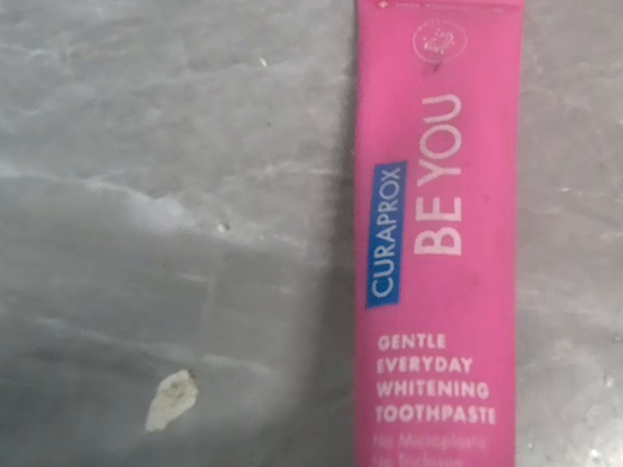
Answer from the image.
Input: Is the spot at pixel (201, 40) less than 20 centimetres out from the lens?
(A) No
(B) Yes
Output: (B)
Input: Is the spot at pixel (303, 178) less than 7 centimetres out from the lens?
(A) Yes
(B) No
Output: (B)
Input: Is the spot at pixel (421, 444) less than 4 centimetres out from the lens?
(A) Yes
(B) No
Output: (B)
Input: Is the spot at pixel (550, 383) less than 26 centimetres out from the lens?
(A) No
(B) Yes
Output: (B)
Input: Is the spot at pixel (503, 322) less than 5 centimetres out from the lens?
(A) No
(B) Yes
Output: (A)
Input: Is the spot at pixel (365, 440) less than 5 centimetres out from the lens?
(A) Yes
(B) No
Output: (B)
